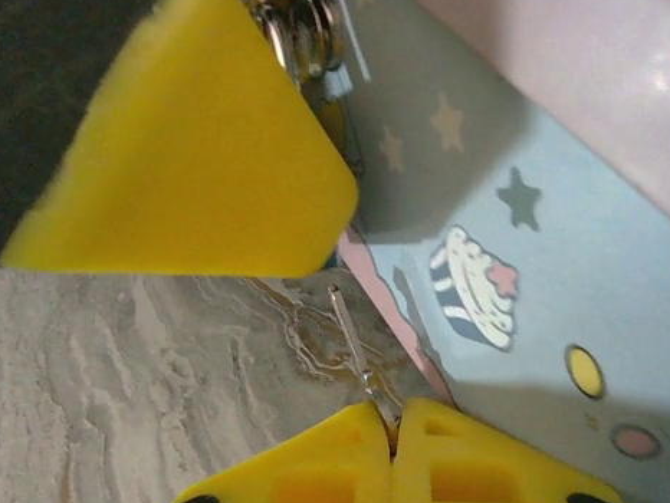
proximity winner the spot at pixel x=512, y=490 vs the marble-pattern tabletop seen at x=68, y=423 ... The spot at pixel x=512, y=490.
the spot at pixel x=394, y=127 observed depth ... 0.07 metres.
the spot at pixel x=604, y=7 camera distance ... 0.04 metres.
